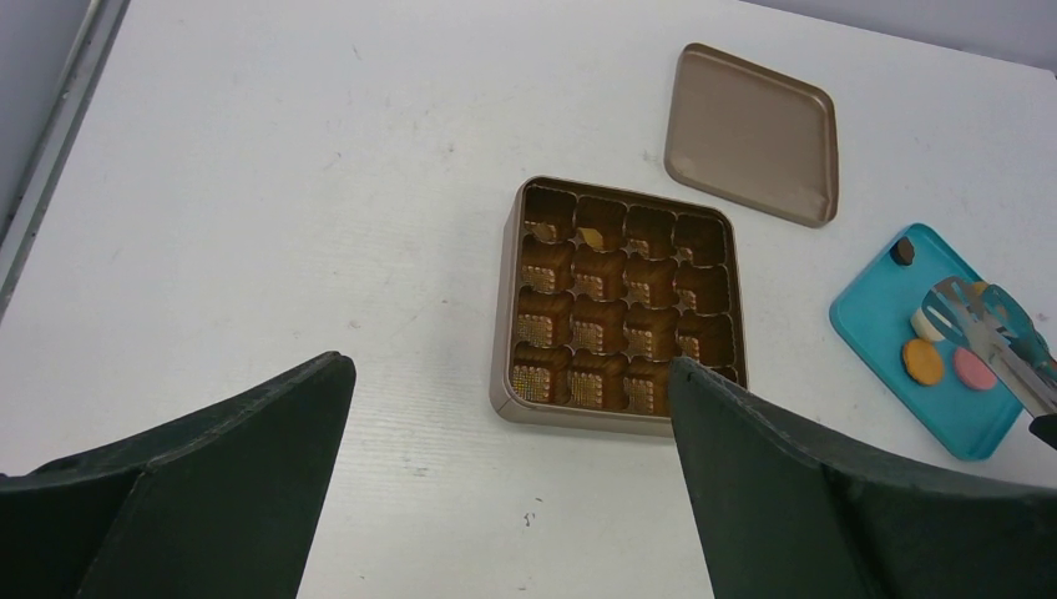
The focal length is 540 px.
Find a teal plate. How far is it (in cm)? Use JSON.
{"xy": [970, 417], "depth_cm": 49.6}
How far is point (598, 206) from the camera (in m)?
0.44
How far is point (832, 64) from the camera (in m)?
0.64
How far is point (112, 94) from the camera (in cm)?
43.2
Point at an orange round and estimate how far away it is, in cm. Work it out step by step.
Position in the image: (923, 362)
Endpoints: (908, 341), (937, 384)
Size in the image = sqrt((937 - 908)^2 + (384 - 341)^2) = 52 px
Actual size ≈ 4.5 cm
Distance = focal length * actual size / size in the image = 540 * 4.5 / 52 = 46.7 cm
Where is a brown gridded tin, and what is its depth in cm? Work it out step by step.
Position in the image: (618, 292)
Endpoints: (613, 429), (637, 193)
Size in the image = sqrt((637 - 613)^2 + (429 - 193)^2) = 237 px
Actual size ≈ 19.0 cm
Distance = focal length * actual size / size in the image = 540 * 19.0 / 237 = 43.3 cm
